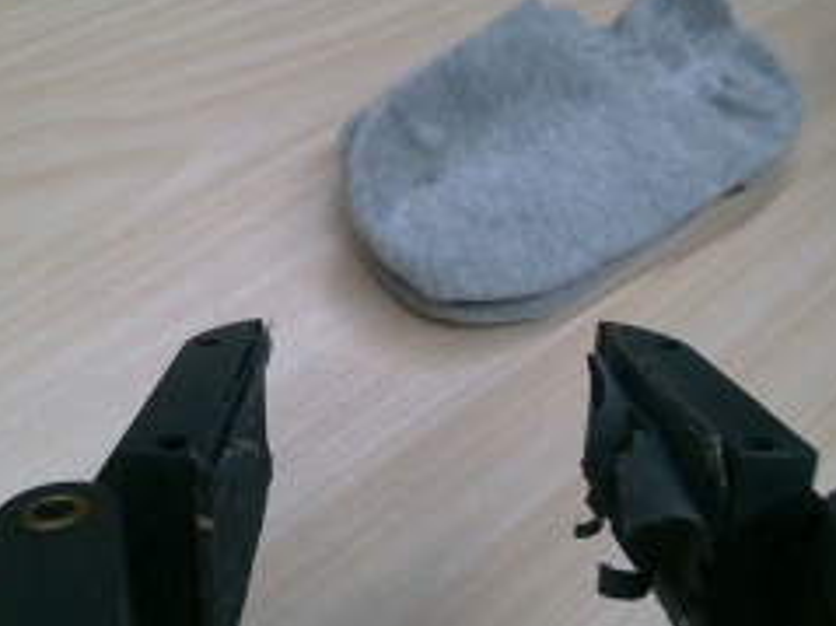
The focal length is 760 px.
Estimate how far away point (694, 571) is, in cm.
7.6
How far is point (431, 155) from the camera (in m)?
0.201
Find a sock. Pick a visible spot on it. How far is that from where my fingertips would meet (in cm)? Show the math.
Where the fingertips would meet: at (436, 389), depth ≈ 11.2 cm
Sock: at (571, 145), depth ≈ 21.7 cm
Ahead = object depth − fingertip depth = 21.7 − 11.2 = 10.5 cm
Right of the fingertips ≈ 4.9 cm
Down from the fingertips ≈ -6.4 cm
Straight-line distance = √(ahead² + right² + down²) = √(10.5² + 4.9² + (-6.4)²) = 13.2 cm
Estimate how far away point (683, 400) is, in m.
0.081
